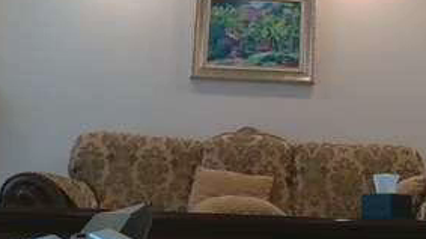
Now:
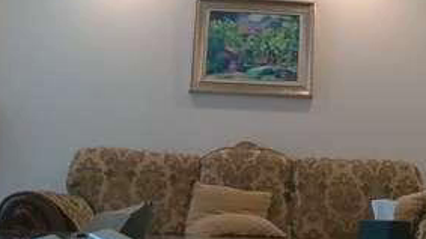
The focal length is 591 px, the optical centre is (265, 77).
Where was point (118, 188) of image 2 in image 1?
[120, 172]
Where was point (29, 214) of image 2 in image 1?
[30, 194]
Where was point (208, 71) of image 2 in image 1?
[209, 57]
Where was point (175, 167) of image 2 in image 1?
[176, 151]
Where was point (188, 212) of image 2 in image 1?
[190, 195]
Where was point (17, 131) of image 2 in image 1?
[18, 117]
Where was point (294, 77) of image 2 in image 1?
[295, 63]
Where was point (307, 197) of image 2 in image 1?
[309, 181]
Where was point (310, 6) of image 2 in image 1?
out of view
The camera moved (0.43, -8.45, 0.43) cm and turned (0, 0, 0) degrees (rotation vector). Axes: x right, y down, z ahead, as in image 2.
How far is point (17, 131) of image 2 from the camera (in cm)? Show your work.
Same point in image 1: (18, 117)
Lens distortion: small
Corrected for the turn = (18, 117) rotated by (0, 0, 0) degrees = (18, 117)
Shift in y = 117 - 131 = -14 px
Pixels from centre = 117 - 77 = 40 px
Depth = (focal length * move down - pixels from centre * move ahead) / shift = (591 * (-8.45) - 40 * 0.43) / (-14) = (-4993.95 - 17.2) / (-14) = -5011.15 / (-14) = 357.9 cm
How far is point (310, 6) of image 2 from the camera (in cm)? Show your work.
Same point in image 1: out of view, so can't triangulate
Estimated depth: about 386.8 cm
